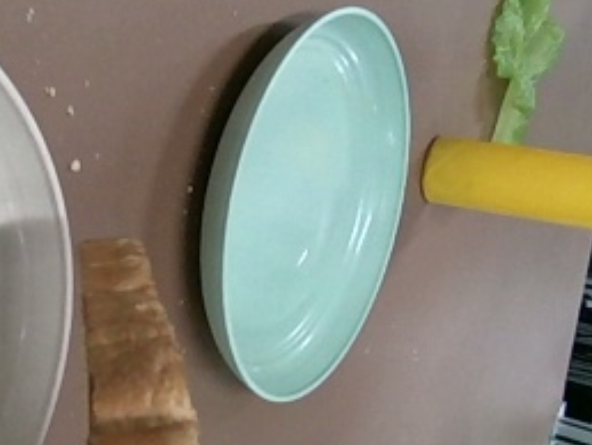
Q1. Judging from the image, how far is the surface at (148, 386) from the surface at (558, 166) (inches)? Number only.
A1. 20.6

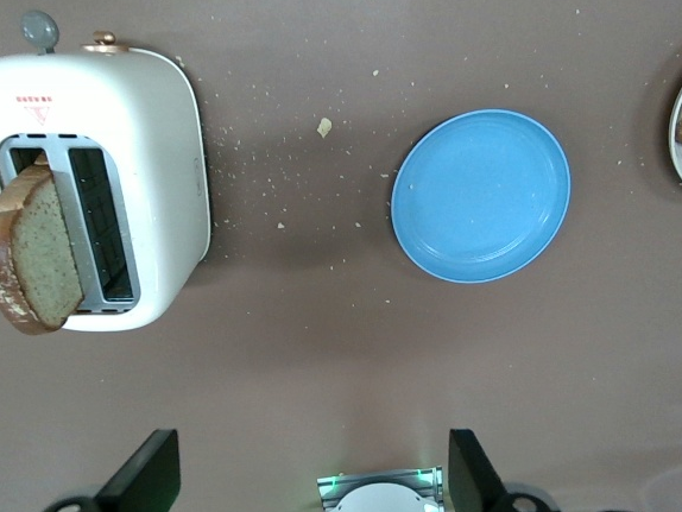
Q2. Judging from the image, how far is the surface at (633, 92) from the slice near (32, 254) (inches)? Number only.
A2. 22.5

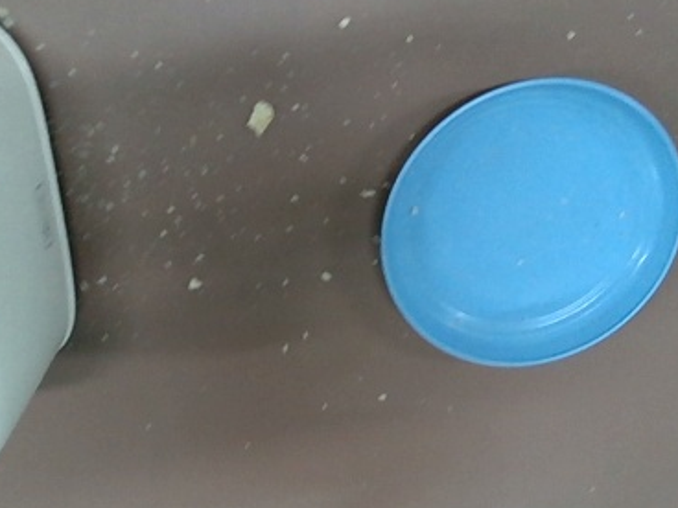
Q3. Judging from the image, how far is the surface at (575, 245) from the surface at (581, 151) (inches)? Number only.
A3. 2.6

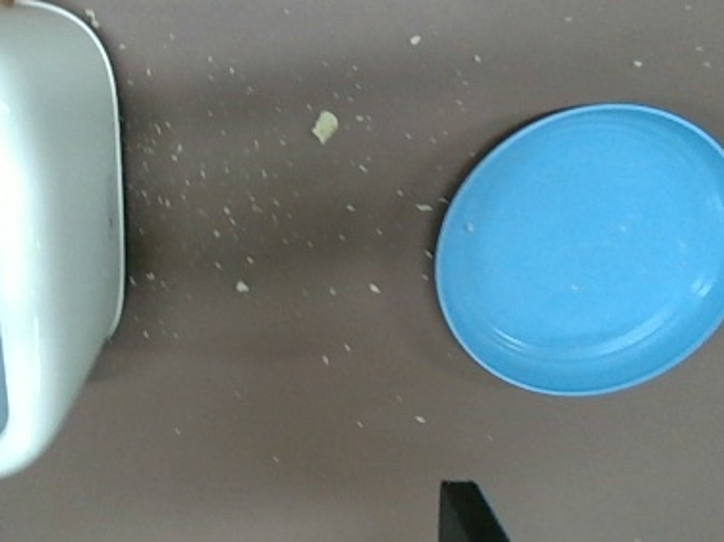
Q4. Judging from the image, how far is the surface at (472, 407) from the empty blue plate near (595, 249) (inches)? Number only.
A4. 5.6

